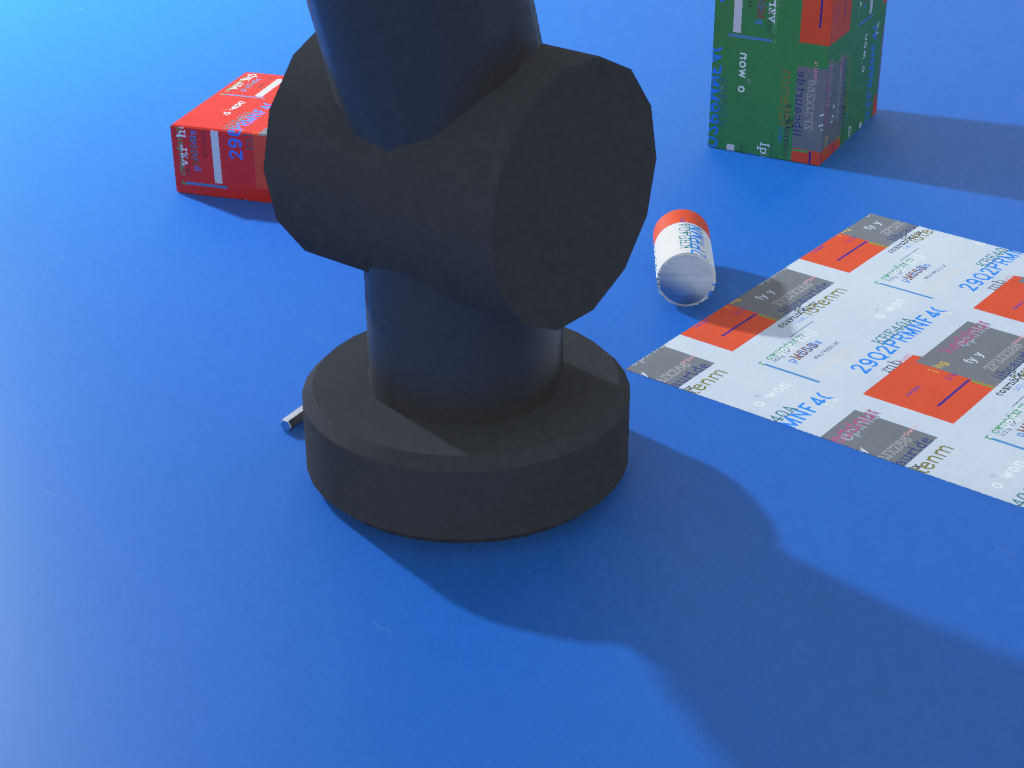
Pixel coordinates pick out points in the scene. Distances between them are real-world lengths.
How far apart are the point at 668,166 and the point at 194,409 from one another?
1.100 ft

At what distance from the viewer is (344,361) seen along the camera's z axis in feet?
2.111

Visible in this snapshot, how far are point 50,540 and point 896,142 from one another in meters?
0.538

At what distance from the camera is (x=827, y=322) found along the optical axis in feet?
2.456

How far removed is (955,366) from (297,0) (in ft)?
2.115

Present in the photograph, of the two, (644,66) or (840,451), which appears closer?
(840,451)

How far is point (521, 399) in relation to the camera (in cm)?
60.3

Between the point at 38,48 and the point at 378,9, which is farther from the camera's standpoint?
the point at 38,48

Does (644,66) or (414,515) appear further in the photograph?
(644,66)

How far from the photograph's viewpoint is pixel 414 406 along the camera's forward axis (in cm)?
60.3

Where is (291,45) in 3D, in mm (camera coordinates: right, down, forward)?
(-141, -217, 1108)

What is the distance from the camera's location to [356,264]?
1.962 feet

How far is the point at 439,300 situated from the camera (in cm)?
57.8

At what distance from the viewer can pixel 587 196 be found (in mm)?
570

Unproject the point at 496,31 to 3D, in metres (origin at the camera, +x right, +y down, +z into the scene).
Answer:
(-0.005, -0.108, 0.530)

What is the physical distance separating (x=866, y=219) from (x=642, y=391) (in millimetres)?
214

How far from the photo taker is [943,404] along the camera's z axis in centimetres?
68.3
